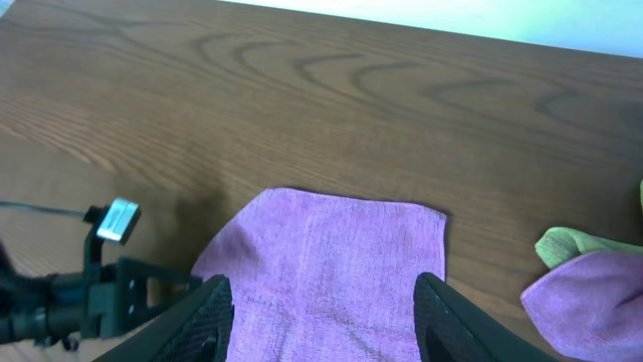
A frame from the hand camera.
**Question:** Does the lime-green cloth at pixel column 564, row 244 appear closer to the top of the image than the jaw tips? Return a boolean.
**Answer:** true

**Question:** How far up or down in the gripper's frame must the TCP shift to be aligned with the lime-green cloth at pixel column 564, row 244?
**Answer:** down by 12.6 centimetres

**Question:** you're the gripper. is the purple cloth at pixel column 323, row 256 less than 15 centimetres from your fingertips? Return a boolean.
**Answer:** false

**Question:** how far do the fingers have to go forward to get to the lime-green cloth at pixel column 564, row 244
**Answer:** about 20.1 centimetres

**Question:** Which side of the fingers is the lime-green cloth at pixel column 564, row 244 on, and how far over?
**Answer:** right by 24.9 centimetres

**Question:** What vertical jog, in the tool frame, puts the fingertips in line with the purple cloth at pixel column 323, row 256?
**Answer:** down by 17.2 centimetres

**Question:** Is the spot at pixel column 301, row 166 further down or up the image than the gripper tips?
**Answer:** up

